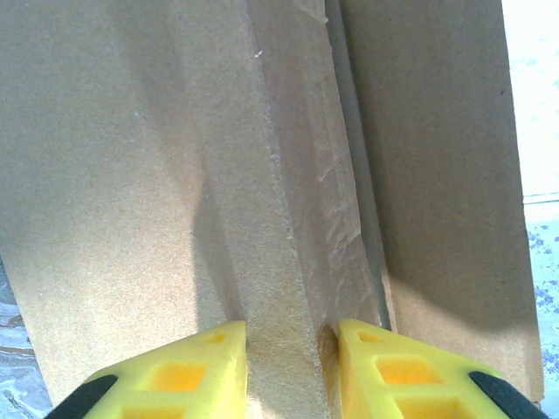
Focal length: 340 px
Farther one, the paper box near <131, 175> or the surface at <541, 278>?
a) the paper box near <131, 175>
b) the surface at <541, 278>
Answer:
b
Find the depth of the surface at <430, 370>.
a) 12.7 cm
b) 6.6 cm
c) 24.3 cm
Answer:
b
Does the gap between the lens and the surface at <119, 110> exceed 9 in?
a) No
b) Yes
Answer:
a
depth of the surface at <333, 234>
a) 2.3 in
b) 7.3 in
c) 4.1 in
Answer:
c
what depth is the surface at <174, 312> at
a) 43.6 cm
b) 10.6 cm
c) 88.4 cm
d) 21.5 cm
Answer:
b
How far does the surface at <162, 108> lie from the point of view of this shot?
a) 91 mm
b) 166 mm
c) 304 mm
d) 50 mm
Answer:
a
